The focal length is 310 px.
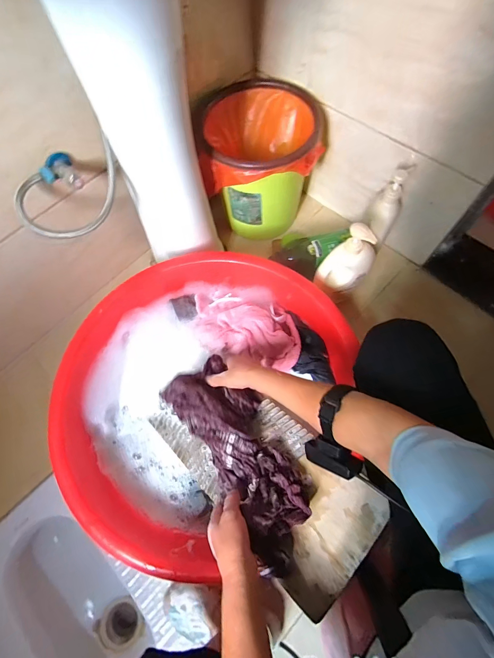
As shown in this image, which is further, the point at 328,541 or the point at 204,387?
the point at 204,387

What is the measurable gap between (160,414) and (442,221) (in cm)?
77.3

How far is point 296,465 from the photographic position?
0.519 meters

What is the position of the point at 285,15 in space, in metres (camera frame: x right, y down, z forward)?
(0.079, -0.646, 0.647)

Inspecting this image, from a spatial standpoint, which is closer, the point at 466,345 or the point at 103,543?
the point at 103,543

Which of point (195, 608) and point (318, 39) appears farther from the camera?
point (318, 39)

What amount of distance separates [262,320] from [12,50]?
1.902 feet

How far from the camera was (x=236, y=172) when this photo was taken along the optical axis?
66.3 centimetres

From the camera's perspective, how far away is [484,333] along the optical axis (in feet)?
2.712

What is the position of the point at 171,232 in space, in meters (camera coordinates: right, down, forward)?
(-0.179, -0.228, 0.746)

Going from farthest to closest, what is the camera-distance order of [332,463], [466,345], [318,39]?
[466,345]
[318,39]
[332,463]

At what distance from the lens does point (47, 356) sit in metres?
0.812

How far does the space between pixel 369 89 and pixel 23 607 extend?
1231 millimetres

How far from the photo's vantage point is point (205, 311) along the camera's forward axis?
72.2 centimetres

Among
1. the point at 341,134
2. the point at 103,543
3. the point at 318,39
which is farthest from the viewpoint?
the point at 341,134

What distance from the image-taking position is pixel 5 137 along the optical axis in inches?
20.12

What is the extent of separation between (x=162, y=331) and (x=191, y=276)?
14.4 centimetres

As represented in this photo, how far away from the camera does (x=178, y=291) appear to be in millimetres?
728

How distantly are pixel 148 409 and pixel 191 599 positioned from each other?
358 millimetres

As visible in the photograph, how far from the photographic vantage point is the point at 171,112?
1.600ft

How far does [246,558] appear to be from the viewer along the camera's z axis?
394mm

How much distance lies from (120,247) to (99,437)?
0.488 m

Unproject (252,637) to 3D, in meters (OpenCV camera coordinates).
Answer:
(0.006, 0.328, 0.335)
